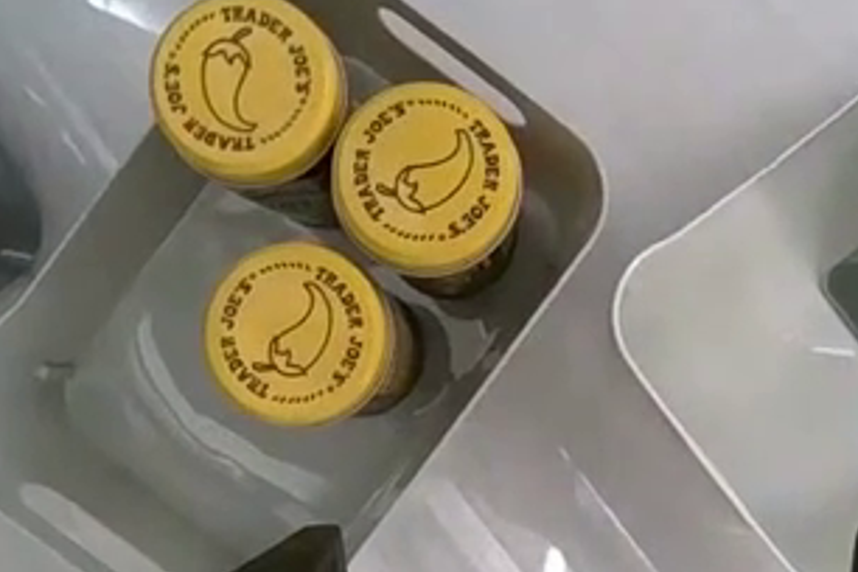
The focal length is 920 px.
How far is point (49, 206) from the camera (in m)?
0.34
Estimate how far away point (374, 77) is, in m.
0.33
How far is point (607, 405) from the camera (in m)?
0.35
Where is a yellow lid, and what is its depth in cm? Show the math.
Location: (248, 71)
Edges: (152, 89), (343, 89)
Size in pixels = 343 - 152 = 191 px
Actual size ~ 4.9 cm
Distance from the camera = focal length * actual size / size in pixels = 920 * 4.9 / 191 = 23.6 cm
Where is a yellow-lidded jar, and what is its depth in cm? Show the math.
Location: (312, 337)
Edges: (290, 241), (328, 422)
Size in pixels = sqrt((328 - 290)**2 + (422 - 241)**2) = 185 px
Actual size ~ 4.9 cm
Distance from the camera = focal length * actual size / size in pixels = 920 * 4.9 / 185 = 24.4 cm
